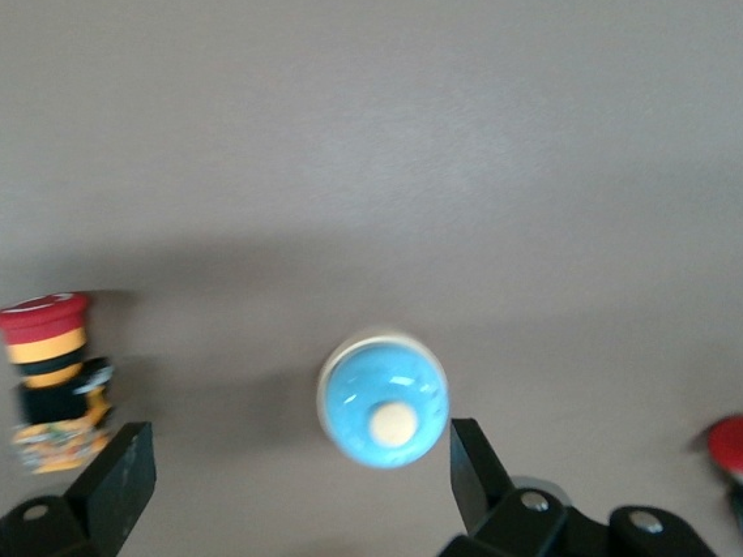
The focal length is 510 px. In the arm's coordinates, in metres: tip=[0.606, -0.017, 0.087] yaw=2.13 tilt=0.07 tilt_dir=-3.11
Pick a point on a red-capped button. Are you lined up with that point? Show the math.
Red-capped button: pixel (721, 449)
Spot straight below the gripper: (304, 352)
Error right in the picture: about 0.215 m
Error up in the picture: about -0.054 m
Picture right, in the arm's axes = (cos(yaw), sin(yaw)) = (cos(2.13), sin(2.13)) = (-0.531, 0.848)
Picture up, in the arm's axes = (-sin(yaw), cos(yaw)) = (-0.848, -0.531)
Move = error right * picture right + error up * picture up = 0.215 * (-0.531, 0.848) + (-0.054) * (-0.848, -0.531) = (-0.068, 0.211) m
Goal = tip + move = (0.606, -0.017) + (-0.068, 0.211) = (0.538, 0.194) m
Distance to move = sqrt((-0.068)^2 + 0.211^2) = 0.222 m
Lined up (within 0.02 m)? 0.222 >= 0.02, so no
